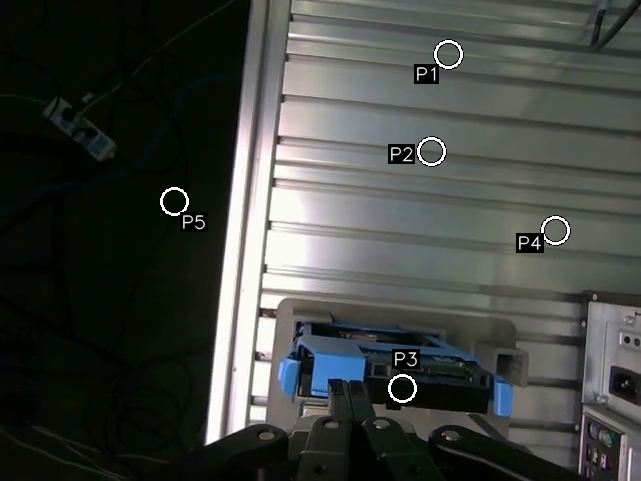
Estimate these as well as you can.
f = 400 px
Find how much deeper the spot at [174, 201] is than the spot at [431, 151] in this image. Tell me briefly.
Close to 821 millimetres.

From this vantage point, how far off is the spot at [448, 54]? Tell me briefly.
Its depth is about 374 millimetres.

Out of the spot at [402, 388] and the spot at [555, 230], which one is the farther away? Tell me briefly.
The spot at [555, 230] is farther.

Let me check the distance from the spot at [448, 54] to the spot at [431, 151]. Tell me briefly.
Just about 96 millimetres.

